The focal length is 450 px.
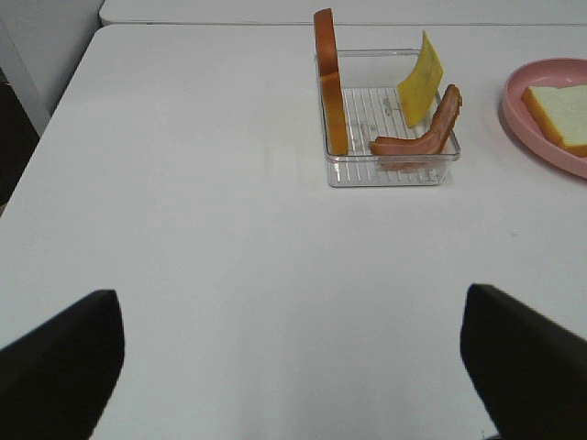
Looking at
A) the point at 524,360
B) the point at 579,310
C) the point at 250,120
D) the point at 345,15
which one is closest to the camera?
the point at 524,360

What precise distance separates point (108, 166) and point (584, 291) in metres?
0.483

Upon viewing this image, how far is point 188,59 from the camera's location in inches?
24.99

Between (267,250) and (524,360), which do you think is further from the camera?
(267,250)

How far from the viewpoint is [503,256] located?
1.402 feet

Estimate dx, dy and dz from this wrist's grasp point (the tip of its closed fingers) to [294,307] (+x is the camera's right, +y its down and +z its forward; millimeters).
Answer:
(3, 61, 268)

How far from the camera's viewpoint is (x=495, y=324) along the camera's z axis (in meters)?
0.104

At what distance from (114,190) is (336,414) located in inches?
12.16

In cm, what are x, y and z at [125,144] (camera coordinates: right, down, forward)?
(-19.1, -6.4, 52.1)

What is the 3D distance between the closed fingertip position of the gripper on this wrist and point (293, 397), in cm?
24.8

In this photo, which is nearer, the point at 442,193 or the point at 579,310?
the point at 579,310

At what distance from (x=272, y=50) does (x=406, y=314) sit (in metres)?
0.427

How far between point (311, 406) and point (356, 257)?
140 mm

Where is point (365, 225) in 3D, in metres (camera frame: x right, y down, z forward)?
(0.073, 0.025, 0.449)

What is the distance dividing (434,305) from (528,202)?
17.0 cm

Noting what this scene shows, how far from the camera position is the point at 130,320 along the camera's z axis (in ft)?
1.246

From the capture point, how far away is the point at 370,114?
1.843ft

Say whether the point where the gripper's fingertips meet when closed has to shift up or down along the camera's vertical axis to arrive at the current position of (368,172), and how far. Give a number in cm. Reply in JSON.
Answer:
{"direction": "up", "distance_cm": 6.0}

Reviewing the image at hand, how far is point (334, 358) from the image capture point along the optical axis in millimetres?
359

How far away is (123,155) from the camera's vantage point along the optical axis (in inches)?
20.02

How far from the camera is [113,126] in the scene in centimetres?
54.1

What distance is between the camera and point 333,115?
46.5 cm

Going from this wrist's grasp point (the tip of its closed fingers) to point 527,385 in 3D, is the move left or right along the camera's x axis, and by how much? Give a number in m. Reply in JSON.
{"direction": "right", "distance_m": 0.048}

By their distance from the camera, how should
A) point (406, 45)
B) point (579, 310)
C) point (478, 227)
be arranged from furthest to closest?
1. point (406, 45)
2. point (478, 227)
3. point (579, 310)

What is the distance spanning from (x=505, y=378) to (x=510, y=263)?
0.357 meters

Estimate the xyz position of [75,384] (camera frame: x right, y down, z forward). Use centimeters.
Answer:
(-4.5, 3.9, 9.6)

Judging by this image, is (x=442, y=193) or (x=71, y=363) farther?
(x=442, y=193)
